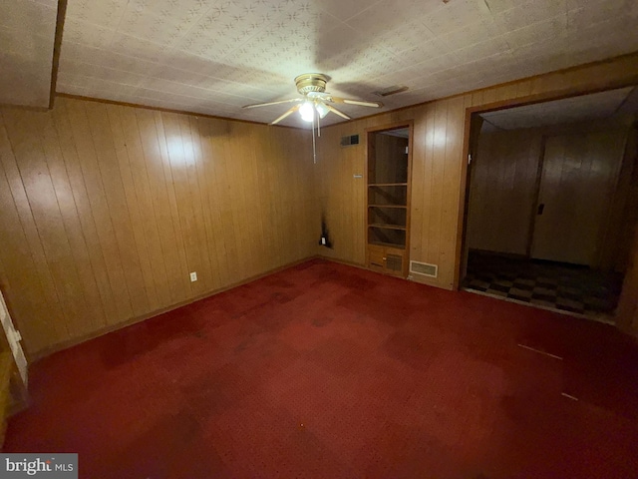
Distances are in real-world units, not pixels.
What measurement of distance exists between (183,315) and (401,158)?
449 cm

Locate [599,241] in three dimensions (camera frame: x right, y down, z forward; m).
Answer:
(4.27, 0.04, 3.76)

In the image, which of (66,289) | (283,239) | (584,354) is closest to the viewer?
(584,354)

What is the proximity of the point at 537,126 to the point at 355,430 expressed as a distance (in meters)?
5.17

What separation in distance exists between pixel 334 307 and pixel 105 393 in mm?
2083

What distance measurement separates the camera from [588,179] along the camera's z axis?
3.80 m

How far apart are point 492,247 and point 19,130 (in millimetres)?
6533

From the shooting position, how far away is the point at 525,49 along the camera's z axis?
1794 millimetres

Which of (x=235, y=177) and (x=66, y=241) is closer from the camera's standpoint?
(x=66, y=241)

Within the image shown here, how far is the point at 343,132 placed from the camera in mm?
3967

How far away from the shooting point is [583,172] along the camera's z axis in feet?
12.5

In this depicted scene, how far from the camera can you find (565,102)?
9.25 ft

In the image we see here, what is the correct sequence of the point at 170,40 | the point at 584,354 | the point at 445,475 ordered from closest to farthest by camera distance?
the point at 445,475 → the point at 170,40 → the point at 584,354

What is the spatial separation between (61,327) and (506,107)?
4935 millimetres

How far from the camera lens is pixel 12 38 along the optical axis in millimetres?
1183

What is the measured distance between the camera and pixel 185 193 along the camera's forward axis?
300cm

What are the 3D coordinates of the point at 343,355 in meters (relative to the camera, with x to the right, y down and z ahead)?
(0.21, 0.98, 2.10)

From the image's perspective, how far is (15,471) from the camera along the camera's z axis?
131 cm

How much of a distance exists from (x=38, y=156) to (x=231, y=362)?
2.42 metres

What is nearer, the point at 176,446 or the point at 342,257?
the point at 176,446

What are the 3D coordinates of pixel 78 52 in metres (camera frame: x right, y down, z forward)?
(-1.54, -1.20, 1.58)

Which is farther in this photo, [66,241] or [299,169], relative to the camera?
[299,169]

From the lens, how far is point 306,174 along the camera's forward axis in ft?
14.3
